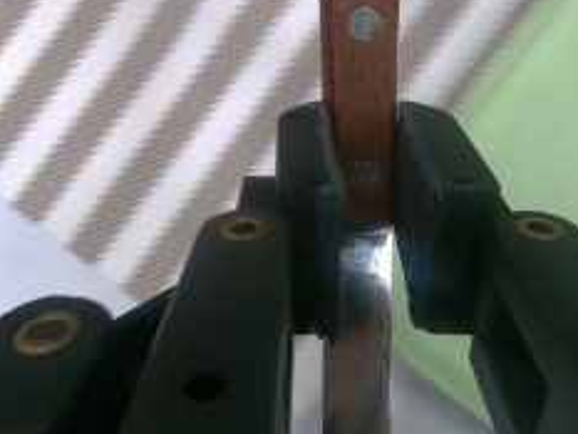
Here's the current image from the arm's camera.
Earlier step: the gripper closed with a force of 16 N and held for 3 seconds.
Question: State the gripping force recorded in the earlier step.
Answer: 16 N

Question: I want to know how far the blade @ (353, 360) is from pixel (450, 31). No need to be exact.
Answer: roughly 12 centimeters

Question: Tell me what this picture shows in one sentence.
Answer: A black gripper grasps a wooden-handled metal utensil above a striped fabric and a light green area.

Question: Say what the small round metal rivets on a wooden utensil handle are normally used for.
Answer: Fastening the handle to the metal

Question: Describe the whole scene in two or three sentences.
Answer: A black two-fingered gripper is holding a utensil with a reddish-brown wooden handle and a shiny metal lower part. Behind it are a striped fabric in white and grey-brown, a light green area, and a pale surface.

